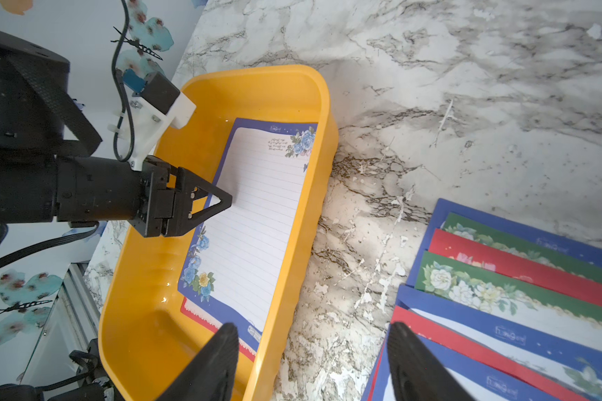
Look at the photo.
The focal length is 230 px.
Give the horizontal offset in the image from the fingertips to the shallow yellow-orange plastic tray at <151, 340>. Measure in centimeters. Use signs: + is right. -20.6
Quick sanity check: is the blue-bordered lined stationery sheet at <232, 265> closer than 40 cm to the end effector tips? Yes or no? Yes
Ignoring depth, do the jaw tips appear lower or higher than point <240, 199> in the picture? Lower
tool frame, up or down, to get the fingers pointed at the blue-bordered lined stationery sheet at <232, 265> down
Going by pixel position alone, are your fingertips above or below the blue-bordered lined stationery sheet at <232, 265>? Below
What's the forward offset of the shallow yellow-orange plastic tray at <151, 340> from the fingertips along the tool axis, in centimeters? 13.5
